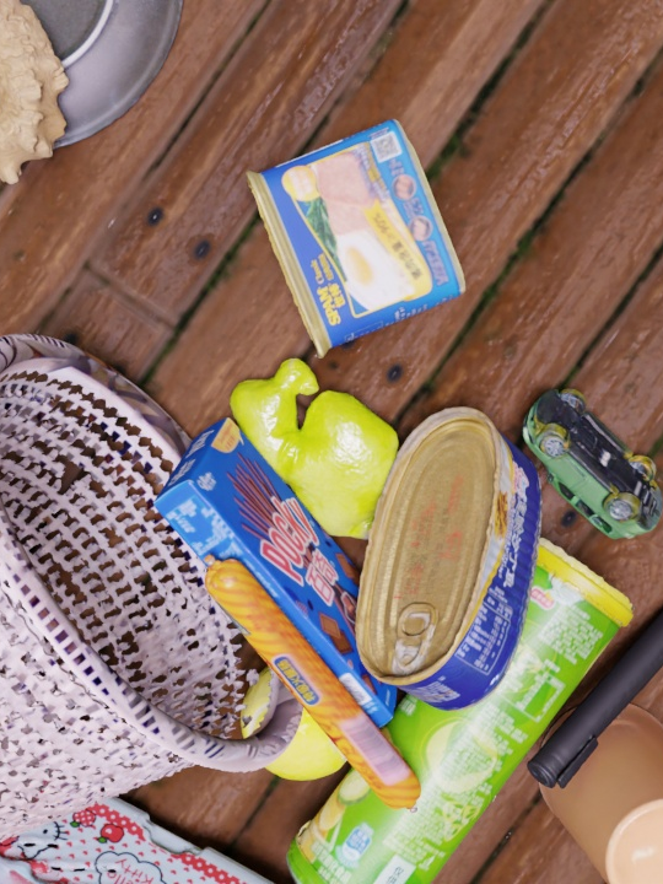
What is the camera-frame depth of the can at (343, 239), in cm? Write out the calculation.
Edges: (324, 146), (394, 324)
True size across the view ≈ 9.9 cm
Size in pixels = √((394 − 324)² + (324 − 146)²) = 191 px
Focal length ≈ 1130 px
Distance = focal length × true size ÷ size in pixels = 1130 × 9.9 ÷ 191 = 58.6 cm
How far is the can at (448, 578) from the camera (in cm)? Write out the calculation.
Edges: (477, 409), (418, 699)
True size across the view ≈ 14.8 cm
Size in pixels = √((477 − 418)² + (699 − 409)²) = 296 px
Distance = focal length × true size ÷ size in pixels = 1130 × 14.8 ÷ 296 = 56.5 cm
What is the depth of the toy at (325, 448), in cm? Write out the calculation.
Edges: (237, 384), (366, 538)
True size across the view ≈ 10.8 cm
Size in pixels = √((366 − 237)² + (538 − 384)²) = 201 px
Distance = focal length × true size ÷ size in pixels = 1130 × 10.8 ÷ 201 = 60.7 cm
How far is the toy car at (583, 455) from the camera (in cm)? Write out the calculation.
Edges: (530, 407), (656, 525)
True size across the view ≈ 9.1 cm
Size in pixels = √((656 − 530)² + (525 − 407)²) = 173 px
Distance = focal length × true size ÷ size in pixels = 1130 × 9.1 ÷ 173 = 59.4 cm
